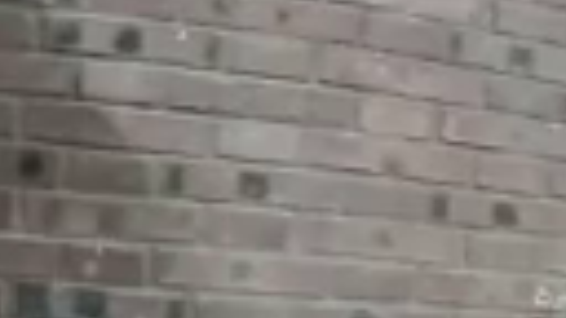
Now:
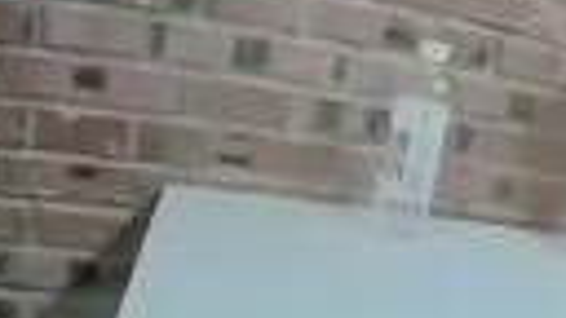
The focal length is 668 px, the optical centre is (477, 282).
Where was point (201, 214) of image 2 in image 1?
out of view
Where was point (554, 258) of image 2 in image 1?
out of view
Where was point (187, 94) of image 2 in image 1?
out of view
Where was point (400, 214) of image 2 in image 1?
out of view
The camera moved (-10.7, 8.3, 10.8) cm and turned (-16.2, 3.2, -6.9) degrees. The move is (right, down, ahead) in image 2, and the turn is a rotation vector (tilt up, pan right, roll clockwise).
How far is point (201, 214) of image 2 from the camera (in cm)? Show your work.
Match in image 1: out of view, so can't triangulate
Estimated depth: about 68.4 cm
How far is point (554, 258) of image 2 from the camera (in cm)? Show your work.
Match in image 1: out of view, so can't triangulate
Estimated depth: about 86.3 cm
